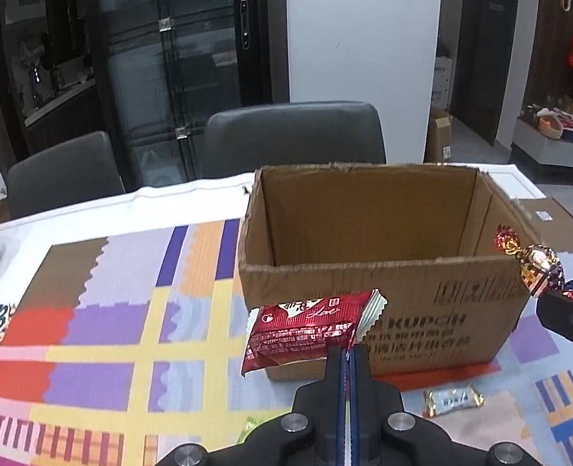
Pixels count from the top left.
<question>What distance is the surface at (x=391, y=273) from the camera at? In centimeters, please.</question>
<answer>21.7</answer>
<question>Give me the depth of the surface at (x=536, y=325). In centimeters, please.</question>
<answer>32.0</answer>
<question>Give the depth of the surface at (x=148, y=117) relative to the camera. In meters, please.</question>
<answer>1.478</answer>
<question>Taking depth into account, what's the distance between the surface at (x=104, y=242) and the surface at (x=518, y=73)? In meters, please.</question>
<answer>2.795</answer>
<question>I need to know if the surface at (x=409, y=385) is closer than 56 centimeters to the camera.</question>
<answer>Yes.</answer>
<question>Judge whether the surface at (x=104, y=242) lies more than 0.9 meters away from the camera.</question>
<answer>No.</answer>
